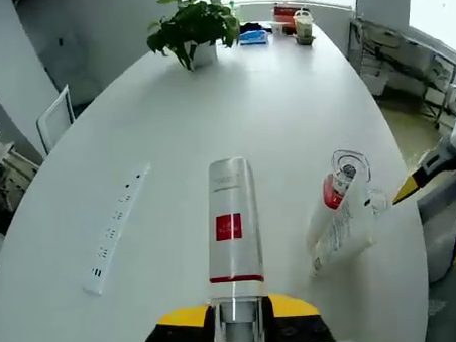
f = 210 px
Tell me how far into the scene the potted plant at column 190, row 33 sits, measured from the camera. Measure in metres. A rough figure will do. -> roughly 0.57 metres
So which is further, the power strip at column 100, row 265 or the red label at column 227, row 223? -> the power strip
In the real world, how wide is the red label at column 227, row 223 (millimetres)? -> roughly 15 millimetres
